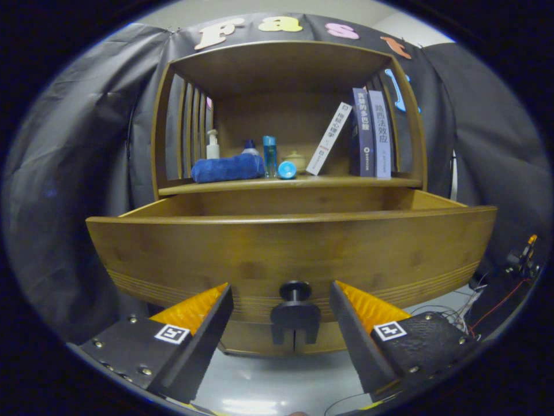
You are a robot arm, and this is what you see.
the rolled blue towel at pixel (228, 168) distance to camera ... 41.8 cm
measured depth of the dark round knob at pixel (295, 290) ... 14.5 cm
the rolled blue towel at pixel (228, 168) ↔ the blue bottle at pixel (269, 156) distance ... 20.3 cm
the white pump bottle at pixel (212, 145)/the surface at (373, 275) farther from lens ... the white pump bottle at pixel (212, 145)
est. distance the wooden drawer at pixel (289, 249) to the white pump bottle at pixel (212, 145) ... 54.7 cm
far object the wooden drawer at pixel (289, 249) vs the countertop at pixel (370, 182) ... the countertop
